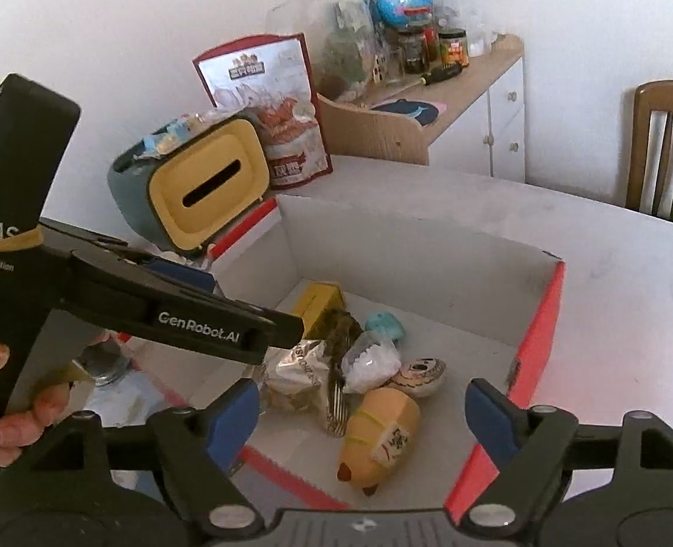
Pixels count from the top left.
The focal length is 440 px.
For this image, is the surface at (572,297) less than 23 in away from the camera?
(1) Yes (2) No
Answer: (1)
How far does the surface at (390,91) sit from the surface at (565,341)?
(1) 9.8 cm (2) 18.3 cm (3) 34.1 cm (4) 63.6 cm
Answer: (4)
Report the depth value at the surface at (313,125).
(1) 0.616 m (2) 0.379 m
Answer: (1)
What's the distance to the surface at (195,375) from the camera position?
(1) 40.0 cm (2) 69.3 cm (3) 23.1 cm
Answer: (1)
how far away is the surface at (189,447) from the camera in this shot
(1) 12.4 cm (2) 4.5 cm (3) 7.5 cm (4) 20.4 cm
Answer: (3)
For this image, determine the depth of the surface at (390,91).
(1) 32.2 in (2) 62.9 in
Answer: (1)
